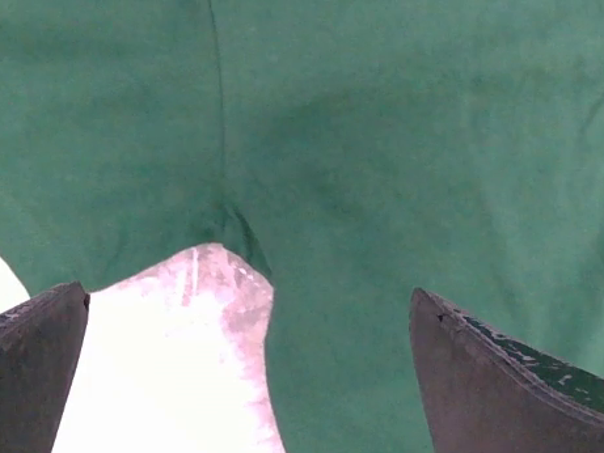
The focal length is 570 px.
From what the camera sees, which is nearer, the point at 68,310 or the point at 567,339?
the point at 68,310

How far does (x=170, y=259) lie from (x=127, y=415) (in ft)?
0.254

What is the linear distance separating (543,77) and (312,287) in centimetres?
14.4

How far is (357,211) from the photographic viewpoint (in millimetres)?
261

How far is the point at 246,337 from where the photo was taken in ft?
0.866

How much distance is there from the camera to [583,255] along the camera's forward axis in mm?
280

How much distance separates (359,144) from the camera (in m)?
0.258

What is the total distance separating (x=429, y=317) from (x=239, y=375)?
0.154m

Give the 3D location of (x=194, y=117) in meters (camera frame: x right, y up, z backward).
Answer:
(-0.047, 0.048, -0.247)

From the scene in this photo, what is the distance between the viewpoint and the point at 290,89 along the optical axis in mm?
251

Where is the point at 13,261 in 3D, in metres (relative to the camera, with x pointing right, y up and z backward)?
(-0.129, -0.015, -0.244)

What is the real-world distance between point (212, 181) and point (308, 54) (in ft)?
0.231

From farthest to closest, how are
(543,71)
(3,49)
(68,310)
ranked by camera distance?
1. (543,71)
2. (3,49)
3. (68,310)

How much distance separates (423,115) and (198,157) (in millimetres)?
104

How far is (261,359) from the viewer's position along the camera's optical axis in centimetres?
26.6

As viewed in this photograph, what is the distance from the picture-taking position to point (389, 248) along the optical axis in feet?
0.871

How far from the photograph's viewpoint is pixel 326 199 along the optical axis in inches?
10.15

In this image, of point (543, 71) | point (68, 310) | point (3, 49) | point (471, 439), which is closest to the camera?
point (471, 439)

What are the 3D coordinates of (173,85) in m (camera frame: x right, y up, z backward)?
(-0.056, 0.061, -0.245)

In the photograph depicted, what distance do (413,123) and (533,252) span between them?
8.6 centimetres

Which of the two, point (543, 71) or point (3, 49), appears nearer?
point (3, 49)

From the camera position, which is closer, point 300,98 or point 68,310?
point 68,310

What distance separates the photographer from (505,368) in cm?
9.3
